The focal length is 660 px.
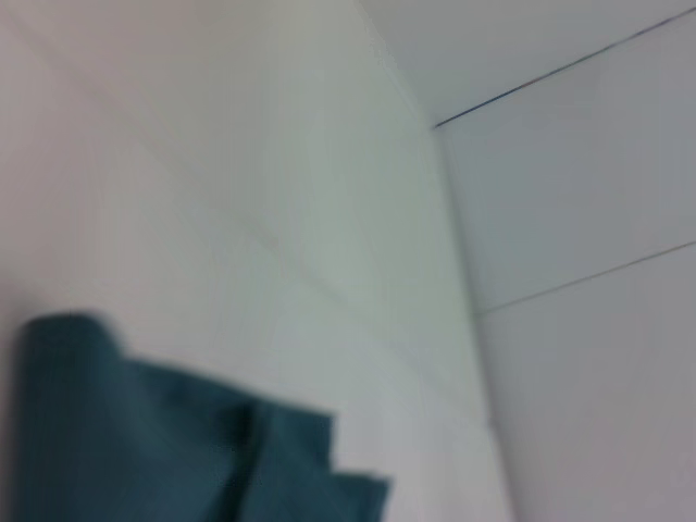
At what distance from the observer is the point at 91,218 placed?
33.9 centimetres

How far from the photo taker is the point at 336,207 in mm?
646

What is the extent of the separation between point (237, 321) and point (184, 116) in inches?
5.66

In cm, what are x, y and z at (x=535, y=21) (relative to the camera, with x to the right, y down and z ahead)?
(31.4, -39.5, 108.0)

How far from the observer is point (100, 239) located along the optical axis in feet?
1.11

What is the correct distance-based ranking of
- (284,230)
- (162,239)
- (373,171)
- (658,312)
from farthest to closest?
(658,312), (373,171), (284,230), (162,239)

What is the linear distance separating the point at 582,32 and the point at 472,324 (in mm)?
528

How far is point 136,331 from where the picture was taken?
13.42 inches

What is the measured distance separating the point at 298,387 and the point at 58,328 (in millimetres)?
212

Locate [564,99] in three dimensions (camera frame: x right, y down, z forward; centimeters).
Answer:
(38.3, -28.5, 114.2)

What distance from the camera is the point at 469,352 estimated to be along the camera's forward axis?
3.036ft

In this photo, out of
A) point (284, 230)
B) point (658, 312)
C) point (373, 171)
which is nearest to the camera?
point (284, 230)

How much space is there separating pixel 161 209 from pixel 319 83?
0.37 m

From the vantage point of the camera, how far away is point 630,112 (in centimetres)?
107.5

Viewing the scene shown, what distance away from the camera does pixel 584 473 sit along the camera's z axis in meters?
0.91

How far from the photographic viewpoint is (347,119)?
2.513ft

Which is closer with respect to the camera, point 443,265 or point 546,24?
point 443,265

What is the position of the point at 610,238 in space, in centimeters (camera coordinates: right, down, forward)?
(40.9, -4.1, 101.3)

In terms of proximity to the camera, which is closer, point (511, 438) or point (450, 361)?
point (450, 361)

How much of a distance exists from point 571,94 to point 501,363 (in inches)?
19.01

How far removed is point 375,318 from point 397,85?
520 mm

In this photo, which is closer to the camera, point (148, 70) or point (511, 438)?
point (148, 70)

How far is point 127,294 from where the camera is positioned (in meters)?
0.34
